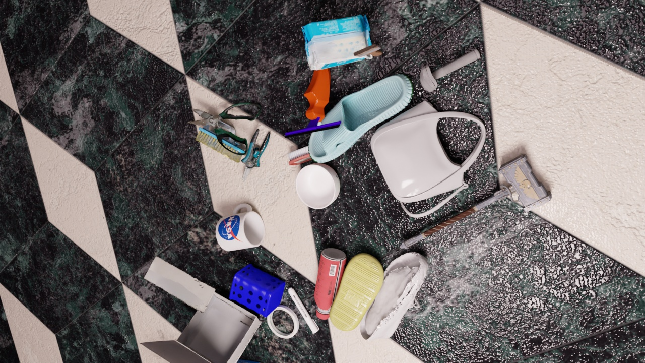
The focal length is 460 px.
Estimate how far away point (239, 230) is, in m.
1.156
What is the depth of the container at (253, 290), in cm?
121.7
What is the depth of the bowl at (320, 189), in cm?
108.4
